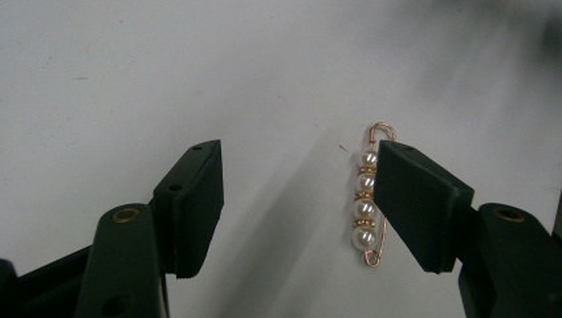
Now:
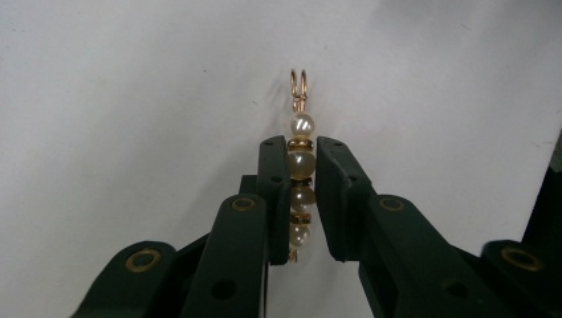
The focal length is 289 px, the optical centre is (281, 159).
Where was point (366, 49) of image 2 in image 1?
[402, 98]
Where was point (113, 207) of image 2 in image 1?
hidden
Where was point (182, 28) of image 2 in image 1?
[264, 66]
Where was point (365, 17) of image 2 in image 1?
[401, 76]
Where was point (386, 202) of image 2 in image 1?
on the gripper
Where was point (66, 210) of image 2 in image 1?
hidden
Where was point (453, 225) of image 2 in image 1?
hidden
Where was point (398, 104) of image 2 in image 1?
[429, 141]
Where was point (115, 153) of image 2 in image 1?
hidden
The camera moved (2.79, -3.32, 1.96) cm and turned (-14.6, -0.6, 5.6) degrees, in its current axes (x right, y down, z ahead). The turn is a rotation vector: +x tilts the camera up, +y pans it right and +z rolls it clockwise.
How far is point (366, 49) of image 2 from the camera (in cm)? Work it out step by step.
Same point in image 1: (402, 98)
Lens distortion: small
With the camera's turn undone = (402, 98) rotated by (14.6, 0.6, -5.6) degrees = (407, 1)
Shift in y = 1 − 49 = -48 px
Pixels from centre = 1 − 159 = -158 px
Depth = (focal length × move down − pixels from centre × move ahead) ÷ shift = (289 × (-3.32) − (-158) × 1.96) ÷ (-48) = (-959.48 − (-309.68)) ÷ (-48) = -649.8 ÷ (-48) = 13.5 cm
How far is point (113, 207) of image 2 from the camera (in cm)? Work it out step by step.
Same point in image 1: hidden, so can't triangulate
Depth ≈ 11.1 cm
